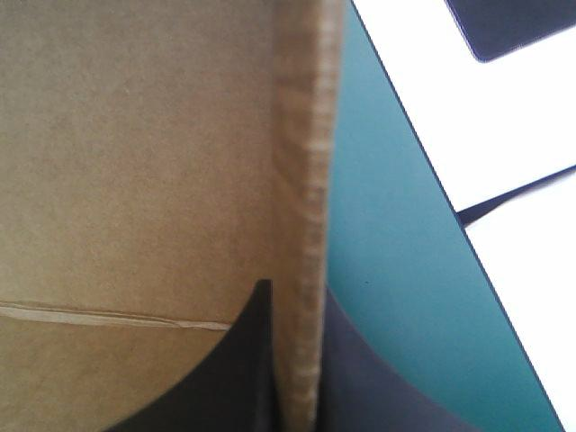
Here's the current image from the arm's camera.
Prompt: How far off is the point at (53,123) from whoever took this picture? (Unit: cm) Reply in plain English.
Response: 15.6 centimetres or so.

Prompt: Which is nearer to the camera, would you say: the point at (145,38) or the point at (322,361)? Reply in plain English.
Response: The point at (322,361) is the nearer one.

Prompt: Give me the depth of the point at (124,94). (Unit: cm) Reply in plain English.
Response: 15.5 centimetres from the camera.

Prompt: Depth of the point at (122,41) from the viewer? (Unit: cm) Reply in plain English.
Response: I'd estimate 15.0 centimetres.

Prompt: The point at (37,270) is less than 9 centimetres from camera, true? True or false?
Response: False

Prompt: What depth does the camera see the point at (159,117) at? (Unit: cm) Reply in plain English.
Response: That's 15.7 centimetres.

